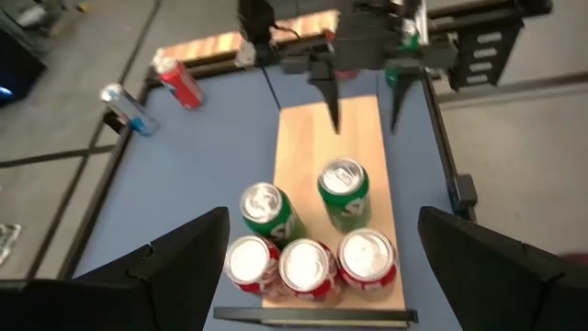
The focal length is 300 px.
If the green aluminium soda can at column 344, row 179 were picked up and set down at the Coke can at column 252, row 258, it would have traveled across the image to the left.
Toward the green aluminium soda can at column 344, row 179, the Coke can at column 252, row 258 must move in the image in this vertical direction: up.
